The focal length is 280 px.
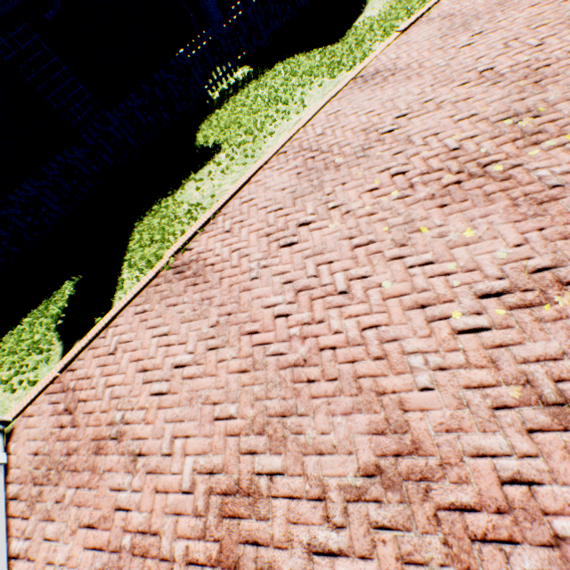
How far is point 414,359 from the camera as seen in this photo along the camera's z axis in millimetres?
2715

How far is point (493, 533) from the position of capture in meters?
1.94

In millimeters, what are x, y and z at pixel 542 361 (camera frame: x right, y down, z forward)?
(2113, 624, 2336)

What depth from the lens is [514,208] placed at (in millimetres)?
3146

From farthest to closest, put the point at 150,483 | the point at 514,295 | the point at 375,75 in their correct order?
the point at 375,75, the point at 150,483, the point at 514,295

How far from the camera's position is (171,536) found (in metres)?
2.70

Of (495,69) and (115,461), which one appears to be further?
(495,69)

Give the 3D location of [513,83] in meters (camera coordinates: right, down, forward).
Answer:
(3.44, -3.04, 4.29)

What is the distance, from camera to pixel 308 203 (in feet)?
14.9

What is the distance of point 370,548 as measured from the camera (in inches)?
84.0

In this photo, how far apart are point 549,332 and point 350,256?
203 cm

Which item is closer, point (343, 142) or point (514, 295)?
point (514, 295)

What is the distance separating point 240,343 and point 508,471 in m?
2.74

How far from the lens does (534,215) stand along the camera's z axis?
119 inches

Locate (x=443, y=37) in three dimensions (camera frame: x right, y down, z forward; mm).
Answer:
(3286, -5108, 5891)

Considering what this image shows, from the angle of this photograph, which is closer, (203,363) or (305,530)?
(305,530)

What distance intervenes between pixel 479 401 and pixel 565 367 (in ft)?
2.28

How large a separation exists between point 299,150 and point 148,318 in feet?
13.3

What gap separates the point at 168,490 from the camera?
116 inches

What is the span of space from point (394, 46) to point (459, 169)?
15.7ft

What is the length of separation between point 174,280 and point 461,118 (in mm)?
5164

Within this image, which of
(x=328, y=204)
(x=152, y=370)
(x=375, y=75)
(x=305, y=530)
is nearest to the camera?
(x=305, y=530)

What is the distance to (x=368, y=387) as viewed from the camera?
108 inches
